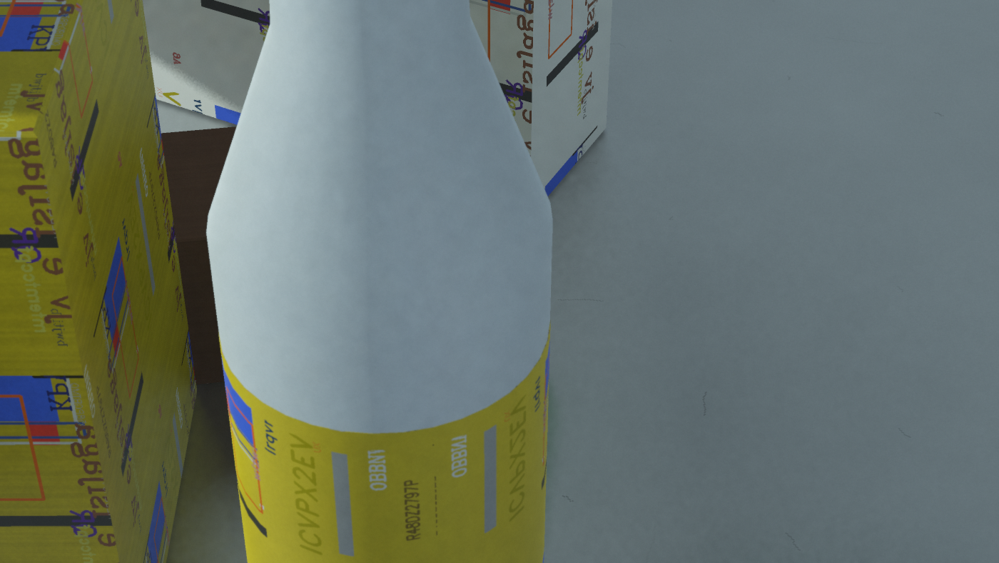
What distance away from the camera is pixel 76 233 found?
0.338 meters

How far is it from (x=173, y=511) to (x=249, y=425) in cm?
13.3

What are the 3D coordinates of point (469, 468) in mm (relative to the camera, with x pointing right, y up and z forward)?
(-5, -33, 314)

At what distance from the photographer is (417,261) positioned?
285 millimetres

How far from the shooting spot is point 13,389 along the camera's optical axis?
0.345m

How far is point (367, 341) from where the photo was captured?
0.290 meters

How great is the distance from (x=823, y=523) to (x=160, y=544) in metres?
0.162

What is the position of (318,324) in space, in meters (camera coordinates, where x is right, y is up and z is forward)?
(-0.029, -0.007, 0.289)

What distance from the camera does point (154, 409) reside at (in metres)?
0.417

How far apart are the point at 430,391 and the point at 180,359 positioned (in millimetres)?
168

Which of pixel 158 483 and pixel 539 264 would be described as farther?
pixel 158 483

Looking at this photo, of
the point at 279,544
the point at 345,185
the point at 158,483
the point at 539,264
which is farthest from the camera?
the point at 158,483

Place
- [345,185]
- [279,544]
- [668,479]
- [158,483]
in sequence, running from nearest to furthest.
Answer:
[345,185], [279,544], [158,483], [668,479]

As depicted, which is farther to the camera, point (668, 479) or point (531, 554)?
point (668, 479)

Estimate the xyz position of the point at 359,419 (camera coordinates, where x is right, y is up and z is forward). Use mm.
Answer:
(-24, -23, 301)

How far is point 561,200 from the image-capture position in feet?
1.794

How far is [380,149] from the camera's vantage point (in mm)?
278

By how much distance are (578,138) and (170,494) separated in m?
0.185

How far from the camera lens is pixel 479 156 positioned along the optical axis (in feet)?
0.941

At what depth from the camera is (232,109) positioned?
573 millimetres

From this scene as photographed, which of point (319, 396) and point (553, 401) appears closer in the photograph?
point (319, 396)

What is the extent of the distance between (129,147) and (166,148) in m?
0.094

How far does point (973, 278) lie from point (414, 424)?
265 mm
